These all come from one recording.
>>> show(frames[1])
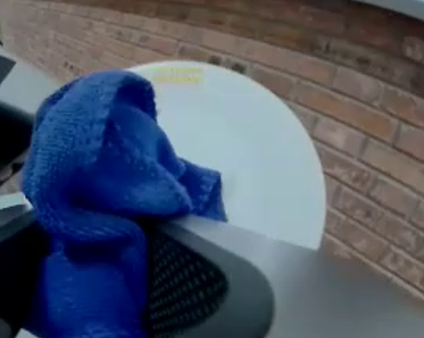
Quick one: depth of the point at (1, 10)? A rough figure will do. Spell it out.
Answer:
one hundred forty centimetres
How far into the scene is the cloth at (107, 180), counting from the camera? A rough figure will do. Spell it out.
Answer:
eight centimetres
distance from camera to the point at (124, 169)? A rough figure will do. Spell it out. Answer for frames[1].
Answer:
eight centimetres
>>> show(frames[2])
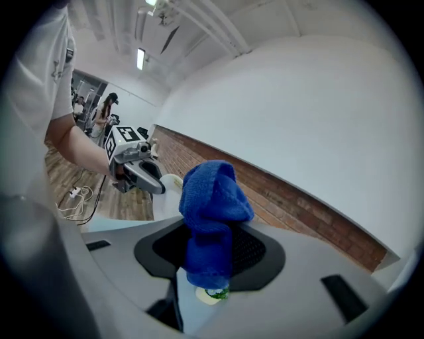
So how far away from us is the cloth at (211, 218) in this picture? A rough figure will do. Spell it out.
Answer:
eight centimetres
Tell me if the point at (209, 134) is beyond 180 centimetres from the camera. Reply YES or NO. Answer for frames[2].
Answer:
NO
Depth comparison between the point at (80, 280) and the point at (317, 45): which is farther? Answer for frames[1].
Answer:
the point at (317, 45)
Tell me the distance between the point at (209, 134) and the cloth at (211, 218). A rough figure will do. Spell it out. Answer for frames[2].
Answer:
eighty-four centimetres
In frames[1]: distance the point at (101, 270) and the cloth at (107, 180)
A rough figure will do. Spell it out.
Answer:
three centimetres
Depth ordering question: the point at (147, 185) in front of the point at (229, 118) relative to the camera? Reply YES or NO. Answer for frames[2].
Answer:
YES
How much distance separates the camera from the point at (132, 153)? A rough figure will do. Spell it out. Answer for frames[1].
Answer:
eight centimetres
